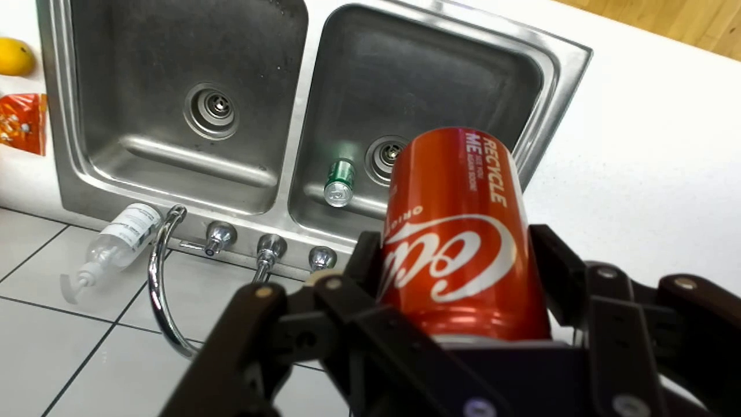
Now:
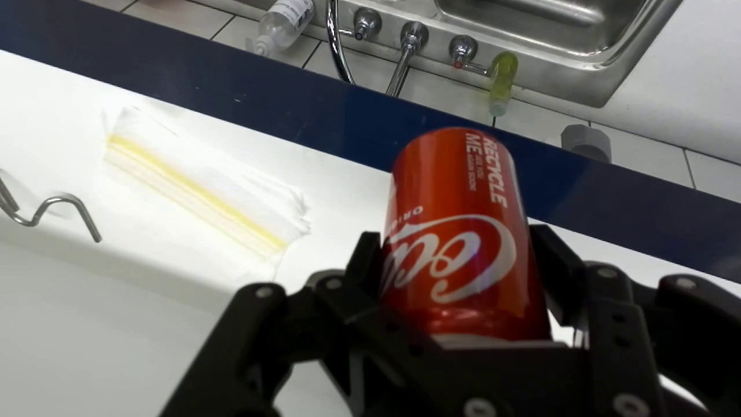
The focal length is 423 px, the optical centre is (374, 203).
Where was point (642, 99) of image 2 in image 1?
hidden
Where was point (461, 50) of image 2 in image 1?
[319, 261]
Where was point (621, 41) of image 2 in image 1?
hidden
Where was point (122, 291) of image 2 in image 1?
out of view
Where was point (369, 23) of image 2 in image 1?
[223, 236]
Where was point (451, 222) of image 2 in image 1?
moved
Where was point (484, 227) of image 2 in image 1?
moved
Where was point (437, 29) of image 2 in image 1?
[296, 240]
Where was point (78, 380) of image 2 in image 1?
out of view
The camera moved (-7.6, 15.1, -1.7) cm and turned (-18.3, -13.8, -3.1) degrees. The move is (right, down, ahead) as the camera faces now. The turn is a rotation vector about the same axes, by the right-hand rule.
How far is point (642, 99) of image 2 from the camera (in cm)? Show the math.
Same point in image 1: hidden, so can't triangulate
Depth by eye ≈ 84.7 cm
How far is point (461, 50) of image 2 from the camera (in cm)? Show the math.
Same point in image 1: (319, 261)
Lens distortion: small
With the camera's turn undone = (319, 261) rotated by (18.3, 13.8, 3.1) degrees = (423, 124)
Disparity in y = 124 − 50 = 74 px
Pixels from centre = 124 − 203 = -79 px
Depth = (focal length × move down − pixels from centre × move ahead) / disparity = (423 × 15.1 − (-79) × (-1.7)) / 74 = (6387.3 − 134.3) / 74 = 6253 / 74 = 84.5 cm
